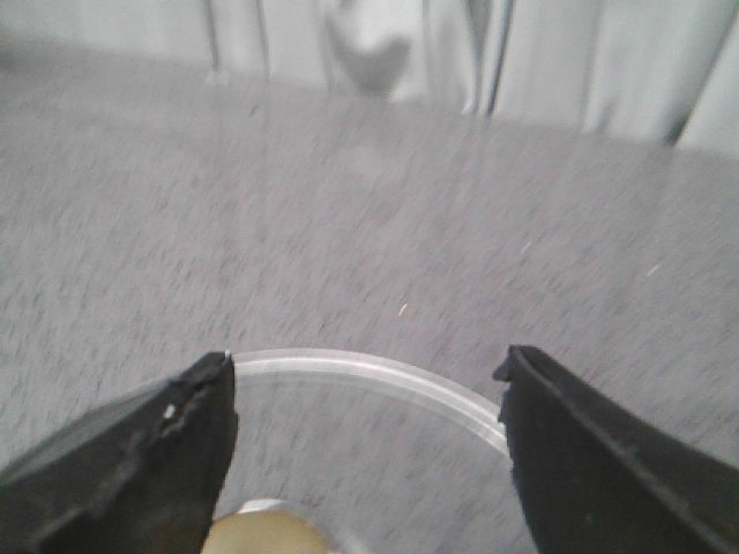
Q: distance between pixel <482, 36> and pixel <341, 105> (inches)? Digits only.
5.5
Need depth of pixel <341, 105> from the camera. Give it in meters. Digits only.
0.537
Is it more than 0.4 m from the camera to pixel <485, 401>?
nope
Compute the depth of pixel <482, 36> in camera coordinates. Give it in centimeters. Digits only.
49.4
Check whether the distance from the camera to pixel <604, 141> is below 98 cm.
yep
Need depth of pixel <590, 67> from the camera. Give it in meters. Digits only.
0.481
